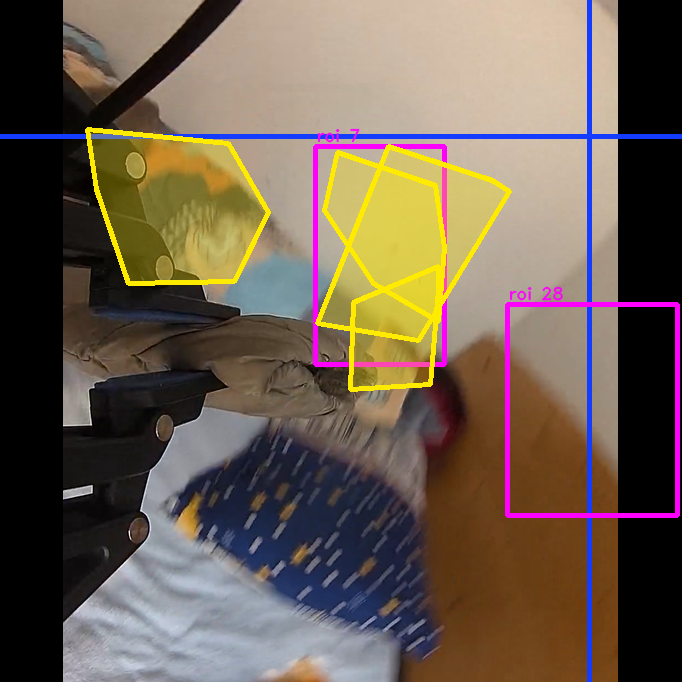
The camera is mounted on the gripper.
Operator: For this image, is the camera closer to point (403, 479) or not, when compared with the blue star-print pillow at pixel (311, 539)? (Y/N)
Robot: N
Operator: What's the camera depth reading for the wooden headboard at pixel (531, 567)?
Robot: It's about 34.3 centimetres away.
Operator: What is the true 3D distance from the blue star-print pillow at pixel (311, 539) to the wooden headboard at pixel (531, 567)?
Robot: The distance is about 31.8 centimetres.
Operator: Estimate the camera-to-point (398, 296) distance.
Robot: Its depth is about 107.1 centimetres.
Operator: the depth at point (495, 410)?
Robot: I'd estimate 71.0 centimetres.
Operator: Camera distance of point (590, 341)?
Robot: Maybe 68.1 centimetres.
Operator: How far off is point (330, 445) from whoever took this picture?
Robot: Roughly 54.0 centimetres from the viewpoint.
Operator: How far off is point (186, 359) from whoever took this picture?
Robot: 10.4 centimetres.
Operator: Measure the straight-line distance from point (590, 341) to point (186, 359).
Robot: approx 89.1 centimetres
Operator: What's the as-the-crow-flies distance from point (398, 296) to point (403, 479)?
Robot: That's roughly 65.7 centimetres.
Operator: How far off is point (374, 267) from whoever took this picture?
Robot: Somewhere near 105.0 centimetres.
